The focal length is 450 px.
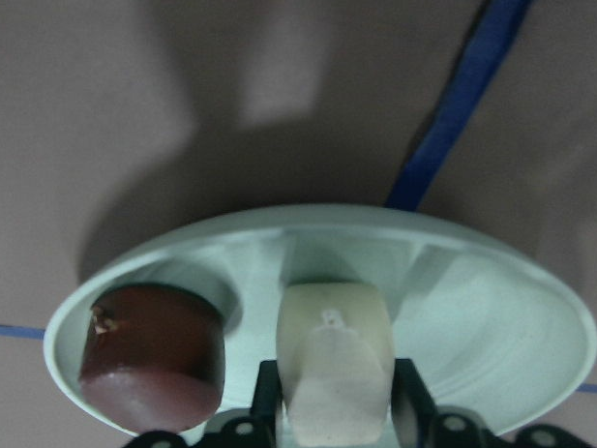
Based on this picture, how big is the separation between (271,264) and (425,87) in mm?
73

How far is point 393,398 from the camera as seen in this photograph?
0.15m

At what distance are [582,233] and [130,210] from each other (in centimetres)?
14.2

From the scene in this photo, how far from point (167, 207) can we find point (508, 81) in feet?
0.32

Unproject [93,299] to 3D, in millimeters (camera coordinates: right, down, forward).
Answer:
(-66, 24, 145)

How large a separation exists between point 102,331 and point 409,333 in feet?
0.38

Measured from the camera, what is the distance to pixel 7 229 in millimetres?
145

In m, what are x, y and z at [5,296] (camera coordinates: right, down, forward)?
(-0.114, 0.028, 0.175)

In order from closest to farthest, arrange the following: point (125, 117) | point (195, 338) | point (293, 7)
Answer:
1. point (293, 7)
2. point (125, 117)
3. point (195, 338)

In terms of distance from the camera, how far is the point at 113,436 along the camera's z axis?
0.30 metres

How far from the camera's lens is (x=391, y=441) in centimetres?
23.7

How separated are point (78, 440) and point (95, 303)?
0.728 ft

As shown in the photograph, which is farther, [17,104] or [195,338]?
[195,338]

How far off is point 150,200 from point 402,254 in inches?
3.12

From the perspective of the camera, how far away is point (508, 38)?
0.313 feet

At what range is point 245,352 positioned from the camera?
193 millimetres

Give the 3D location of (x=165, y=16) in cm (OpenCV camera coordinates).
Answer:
(-2.8, -4.3, 9.3)

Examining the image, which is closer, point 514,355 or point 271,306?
point 271,306

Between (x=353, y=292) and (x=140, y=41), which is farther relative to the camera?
(x=353, y=292)

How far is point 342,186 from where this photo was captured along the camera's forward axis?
0.418ft

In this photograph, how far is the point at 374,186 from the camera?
5.00 inches

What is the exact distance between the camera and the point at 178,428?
15.2 centimetres

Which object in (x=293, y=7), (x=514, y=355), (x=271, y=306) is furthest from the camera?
(x=514, y=355)
